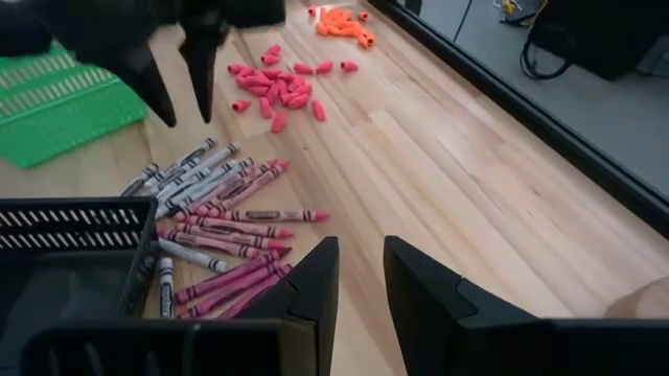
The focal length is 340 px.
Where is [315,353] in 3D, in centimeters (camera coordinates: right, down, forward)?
(-0.4, 3.2, 6.6)

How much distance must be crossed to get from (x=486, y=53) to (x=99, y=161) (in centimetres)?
227.9

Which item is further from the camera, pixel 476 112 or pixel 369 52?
pixel 369 52

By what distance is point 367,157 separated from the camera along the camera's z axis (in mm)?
346

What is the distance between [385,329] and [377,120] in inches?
9.04

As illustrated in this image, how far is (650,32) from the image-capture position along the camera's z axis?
5.595ft

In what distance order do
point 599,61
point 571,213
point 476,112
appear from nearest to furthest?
point 571,213 < point 476,112 < point 599,61

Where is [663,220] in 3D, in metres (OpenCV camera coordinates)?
(0.291, 0.026, 0.297)

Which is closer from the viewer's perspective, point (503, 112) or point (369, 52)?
point (503, 112)

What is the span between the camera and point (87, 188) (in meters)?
0.307

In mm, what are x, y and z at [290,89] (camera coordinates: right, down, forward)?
(-51, -120, 399)

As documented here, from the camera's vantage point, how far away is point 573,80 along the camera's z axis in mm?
1935

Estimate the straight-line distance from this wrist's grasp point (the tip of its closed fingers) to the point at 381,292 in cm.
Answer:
16.0

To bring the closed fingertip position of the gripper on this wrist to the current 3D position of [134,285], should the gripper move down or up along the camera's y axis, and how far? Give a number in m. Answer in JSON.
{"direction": "down", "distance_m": 0.040}

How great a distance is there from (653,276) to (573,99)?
1.941 metres

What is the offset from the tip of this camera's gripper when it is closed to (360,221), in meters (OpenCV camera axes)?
(0.012, 0.008, 0.187)

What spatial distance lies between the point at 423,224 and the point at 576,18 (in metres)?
2.236

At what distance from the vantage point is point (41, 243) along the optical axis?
25.6 centimetres

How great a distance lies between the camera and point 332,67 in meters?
0.447

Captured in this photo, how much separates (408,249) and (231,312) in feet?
0.602

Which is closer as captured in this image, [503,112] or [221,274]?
[221,274]

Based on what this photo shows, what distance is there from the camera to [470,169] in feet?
1.119

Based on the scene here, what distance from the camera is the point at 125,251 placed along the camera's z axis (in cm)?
26.6

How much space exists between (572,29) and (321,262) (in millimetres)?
2446

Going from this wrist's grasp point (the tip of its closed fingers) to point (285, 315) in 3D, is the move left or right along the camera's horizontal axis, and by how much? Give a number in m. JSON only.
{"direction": "left", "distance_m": 0.019}

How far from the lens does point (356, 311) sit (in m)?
0.246

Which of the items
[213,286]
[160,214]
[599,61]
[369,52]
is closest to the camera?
[213,286]
